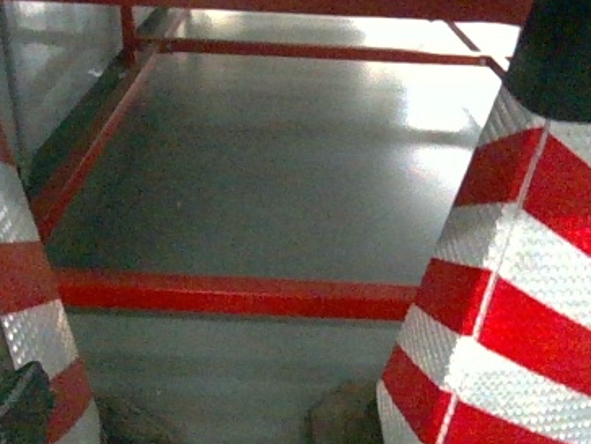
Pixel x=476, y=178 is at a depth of 59.6 cm.
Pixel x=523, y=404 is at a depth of 59.5 cm.
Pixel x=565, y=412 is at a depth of 60.2 cm.
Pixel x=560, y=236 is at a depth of 53.6 cm.
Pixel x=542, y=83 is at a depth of 50.5 cm.
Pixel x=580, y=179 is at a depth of 51.9 cm.
